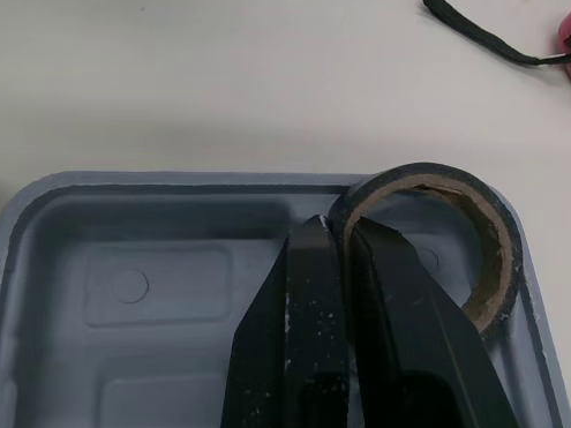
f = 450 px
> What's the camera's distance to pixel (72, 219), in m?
0.102
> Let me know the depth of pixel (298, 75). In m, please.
0.141
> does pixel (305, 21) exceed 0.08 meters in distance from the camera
Yep
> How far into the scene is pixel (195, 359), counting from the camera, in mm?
104
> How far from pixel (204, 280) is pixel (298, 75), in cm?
7.1
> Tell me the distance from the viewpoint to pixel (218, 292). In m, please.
0.109
